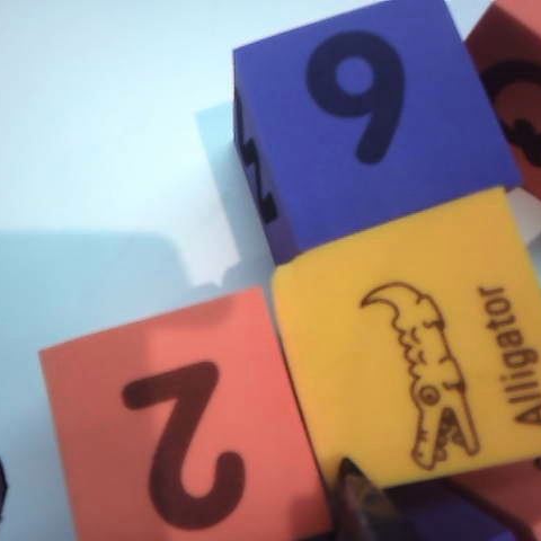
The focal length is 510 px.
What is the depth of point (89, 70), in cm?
17.5
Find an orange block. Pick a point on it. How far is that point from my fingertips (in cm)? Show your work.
Where the fingertips would meet: at (168, 476), depth ≈ 9.5 cm
Orange block: at (184, 442), depth ≈ 10.4 cm
Ahead = object depth − fingertip depth = 10.4 − 9.5 = 0.9 cm
Right of the fingertips ≈ 0.2 cm
Down from the fingertips ≈ -0.3 cm
Straight-line distance = √(ahead² + right² + down²) = √(0.9² + 0.2² + (-0.3)²) = 1.0 cm
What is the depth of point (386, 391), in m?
0.10
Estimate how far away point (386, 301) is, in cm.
10.8
